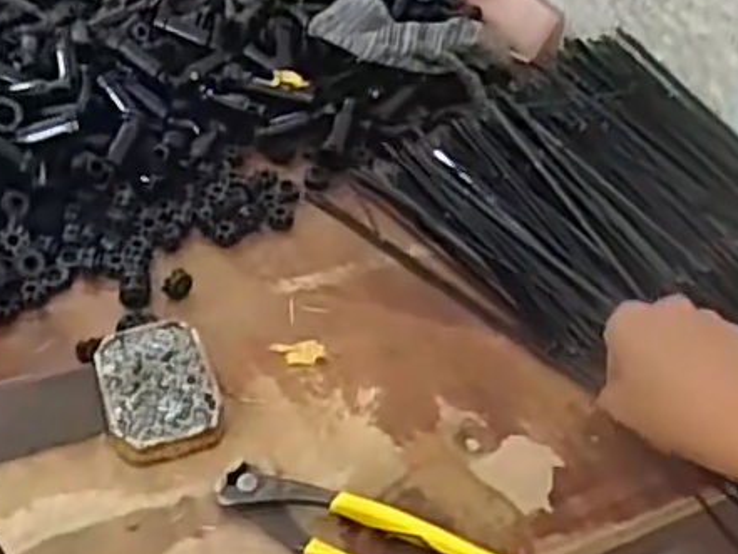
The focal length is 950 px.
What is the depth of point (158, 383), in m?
0.53
